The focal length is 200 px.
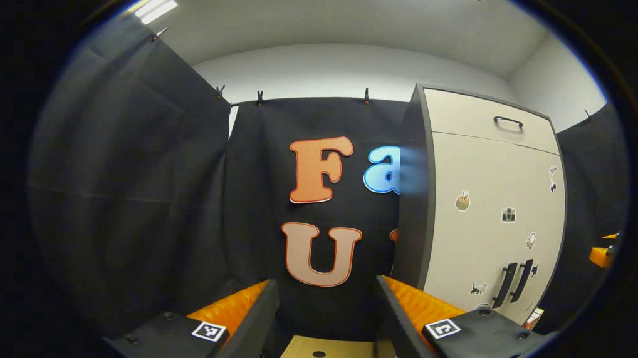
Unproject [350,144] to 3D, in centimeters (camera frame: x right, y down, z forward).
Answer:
(13.3, -17.1, 84.7)

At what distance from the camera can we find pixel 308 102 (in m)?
0.935

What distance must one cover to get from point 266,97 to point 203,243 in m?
0.954

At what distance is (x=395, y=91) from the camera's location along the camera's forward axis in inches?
46.42

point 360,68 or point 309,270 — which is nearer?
point 309,270

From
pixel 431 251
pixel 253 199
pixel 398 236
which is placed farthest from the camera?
pixel 253 199

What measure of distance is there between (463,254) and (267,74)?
5.474ft

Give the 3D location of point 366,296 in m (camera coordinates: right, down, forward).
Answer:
(0.202, 0.571, 0.700)

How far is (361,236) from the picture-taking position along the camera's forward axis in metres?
0.755

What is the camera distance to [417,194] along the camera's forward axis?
47.0 cm

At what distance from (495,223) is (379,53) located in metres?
1.584

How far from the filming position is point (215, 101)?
0.833m

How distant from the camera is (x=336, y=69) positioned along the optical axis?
1.257 metres

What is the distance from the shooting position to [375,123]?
0.858 metres

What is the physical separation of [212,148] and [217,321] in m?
0.896

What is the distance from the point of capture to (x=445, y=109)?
1.312 feet

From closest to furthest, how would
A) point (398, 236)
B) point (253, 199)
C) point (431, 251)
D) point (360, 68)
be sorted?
1. point (431, 251)
2. point (398, 236)
3. point (253, 199)
4. point (360, 68)

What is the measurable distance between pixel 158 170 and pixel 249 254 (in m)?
0.556

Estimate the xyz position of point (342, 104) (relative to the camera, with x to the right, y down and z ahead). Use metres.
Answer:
(0.111, -0.413, 0.905)

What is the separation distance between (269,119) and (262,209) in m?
0.500

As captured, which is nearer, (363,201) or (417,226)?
(417,226)

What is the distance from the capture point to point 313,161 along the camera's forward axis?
856 millimetres
